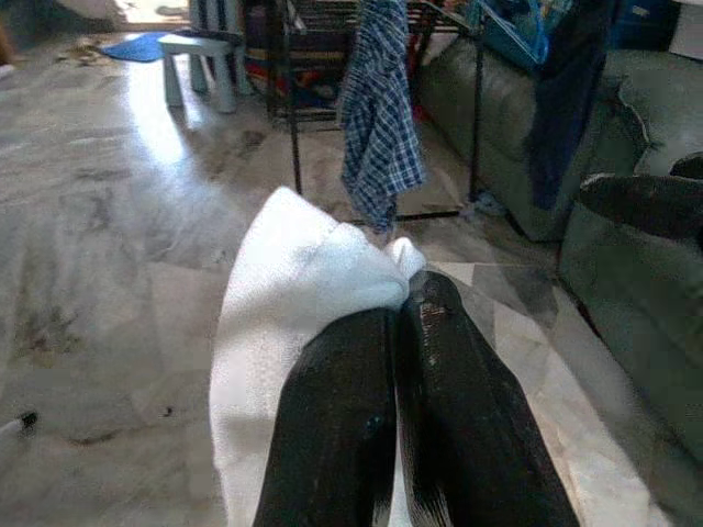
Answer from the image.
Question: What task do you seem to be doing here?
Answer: I seem to be picking up or moving a white cloth with my gripper.

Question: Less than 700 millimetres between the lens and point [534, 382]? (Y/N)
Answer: N.

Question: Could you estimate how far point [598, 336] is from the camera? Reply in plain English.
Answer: Point [598, 336] appears at a camera distance of 1080 millimetres.

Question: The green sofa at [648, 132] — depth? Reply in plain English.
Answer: The green sofa at [648, 132] has a depth from the camera of 829 millimetres.

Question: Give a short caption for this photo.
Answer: Gripper at work in a living room

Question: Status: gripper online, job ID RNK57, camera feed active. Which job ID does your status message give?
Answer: The job ID is RNK57.

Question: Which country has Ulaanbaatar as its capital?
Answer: Mongolia

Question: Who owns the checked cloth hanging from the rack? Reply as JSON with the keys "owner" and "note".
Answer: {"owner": null, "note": "The photo can't show who owns the checked cloth."}

